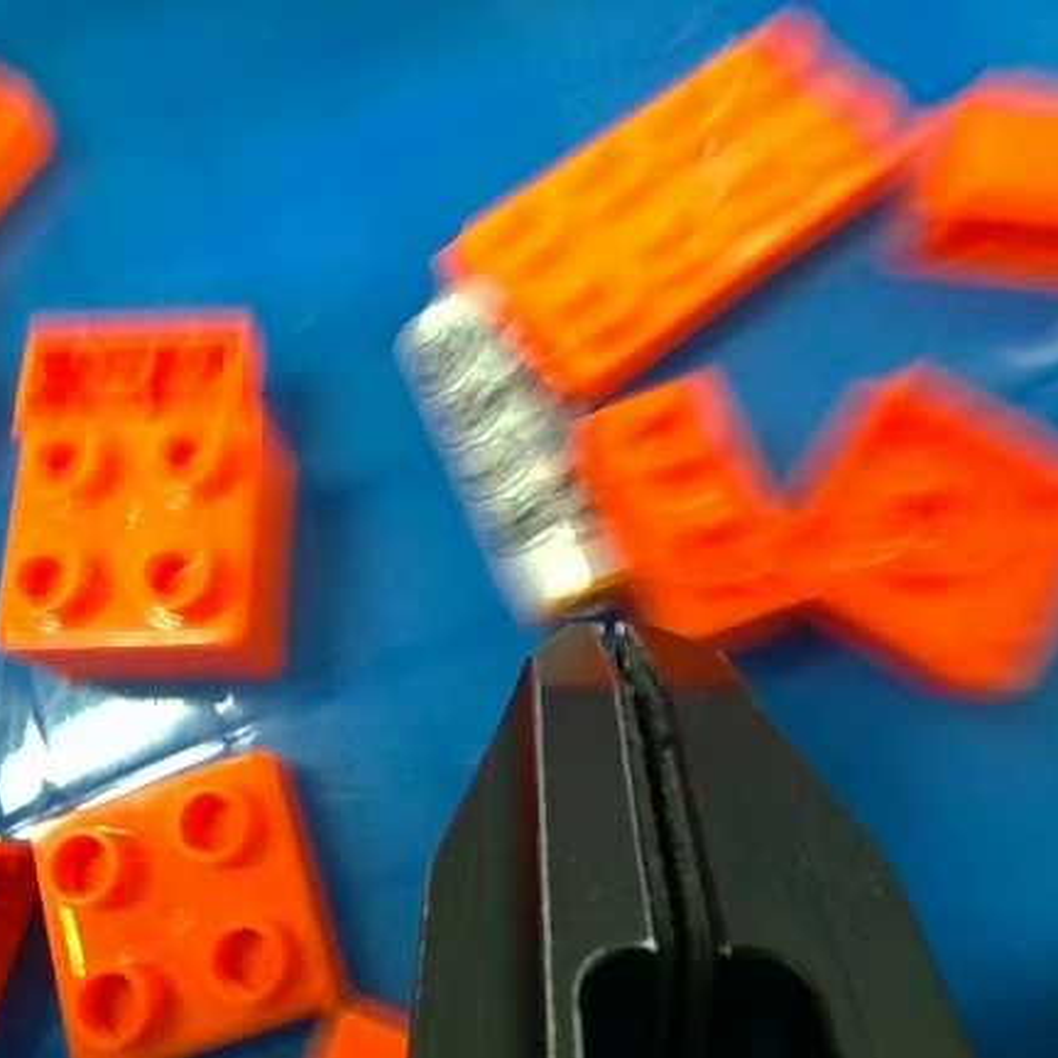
- the orange block at (192, 944) width, estimated (cm): 3.1
